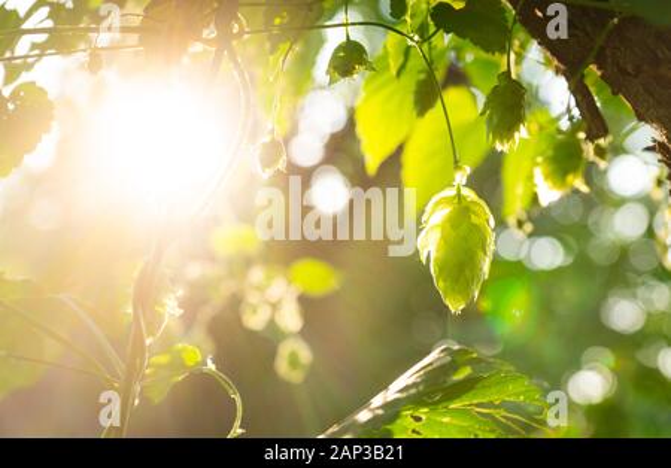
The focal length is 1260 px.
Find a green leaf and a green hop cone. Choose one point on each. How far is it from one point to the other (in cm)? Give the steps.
Green leaf: at (452, 400), depth ~ 45.0 cm
Green hop cone: at (457, 245), depth ~ 42.1 cm
Difference across the image ~ 5.6 cm
Depth difference = 45.0 - 42.1 = 2.9 cm
Distance = sqrt(difference across the image**2 + depth difference**2) = sqrt(5.6**2 + 2.9**2) = 6.3 cm
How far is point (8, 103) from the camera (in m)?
0.502
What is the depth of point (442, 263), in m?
0.420
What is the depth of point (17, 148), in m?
0.500
